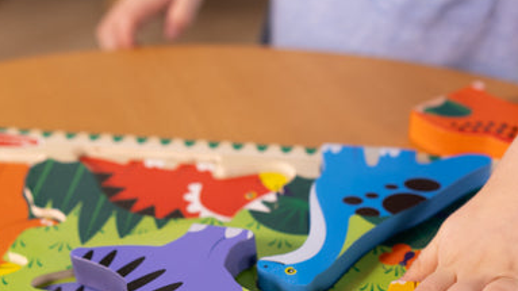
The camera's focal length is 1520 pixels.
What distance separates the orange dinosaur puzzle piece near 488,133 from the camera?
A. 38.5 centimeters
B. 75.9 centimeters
B

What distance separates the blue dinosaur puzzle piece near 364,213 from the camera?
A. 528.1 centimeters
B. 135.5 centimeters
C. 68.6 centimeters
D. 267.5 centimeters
C

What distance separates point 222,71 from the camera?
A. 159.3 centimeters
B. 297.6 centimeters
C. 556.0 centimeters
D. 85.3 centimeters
D

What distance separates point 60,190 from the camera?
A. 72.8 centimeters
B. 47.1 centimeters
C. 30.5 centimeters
A

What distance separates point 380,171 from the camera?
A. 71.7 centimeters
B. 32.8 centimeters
A

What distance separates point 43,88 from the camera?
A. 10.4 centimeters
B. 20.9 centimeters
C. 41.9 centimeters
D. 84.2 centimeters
D

